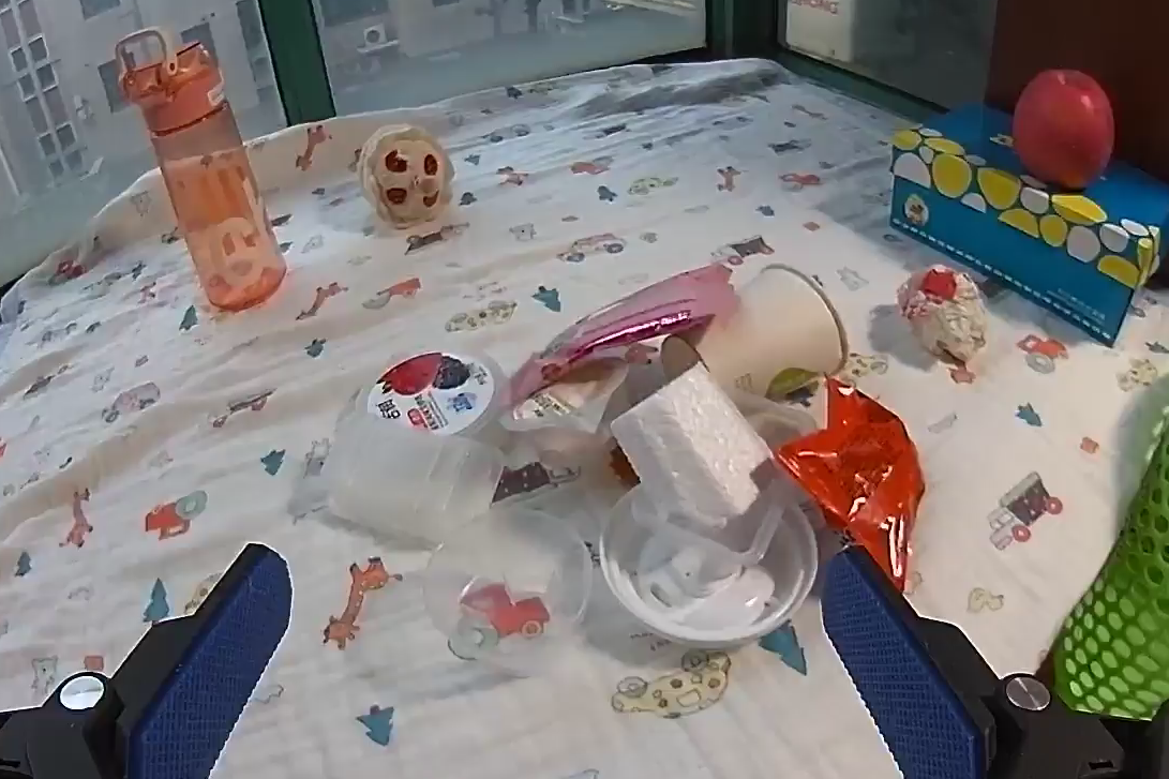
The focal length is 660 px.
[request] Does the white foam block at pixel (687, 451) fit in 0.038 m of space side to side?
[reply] no
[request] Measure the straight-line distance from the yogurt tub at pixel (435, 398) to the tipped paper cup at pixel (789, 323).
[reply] 0.198 m
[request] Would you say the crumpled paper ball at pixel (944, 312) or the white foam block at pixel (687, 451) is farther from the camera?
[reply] the crumpled paper ball
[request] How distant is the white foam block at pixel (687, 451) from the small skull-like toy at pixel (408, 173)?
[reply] 0.374 m
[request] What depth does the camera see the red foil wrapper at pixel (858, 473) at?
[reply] 0.266 m
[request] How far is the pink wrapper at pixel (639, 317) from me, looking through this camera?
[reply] 0.326 m
